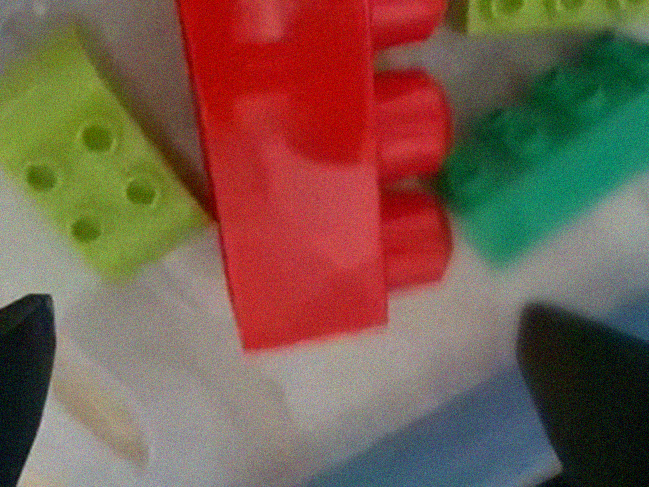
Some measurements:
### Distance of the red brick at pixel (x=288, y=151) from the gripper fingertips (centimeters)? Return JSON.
{"answer_cm": 4.5}

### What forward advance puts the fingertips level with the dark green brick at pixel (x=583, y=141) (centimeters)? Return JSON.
{"answer_cm": 5.2}

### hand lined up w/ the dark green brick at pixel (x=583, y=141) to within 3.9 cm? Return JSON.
{"answer": false}

